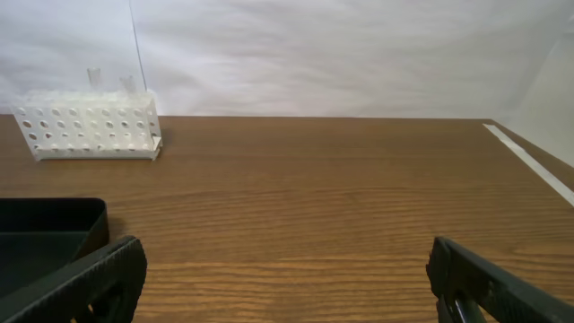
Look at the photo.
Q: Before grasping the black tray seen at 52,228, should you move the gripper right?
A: No
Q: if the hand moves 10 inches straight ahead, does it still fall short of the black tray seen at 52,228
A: No
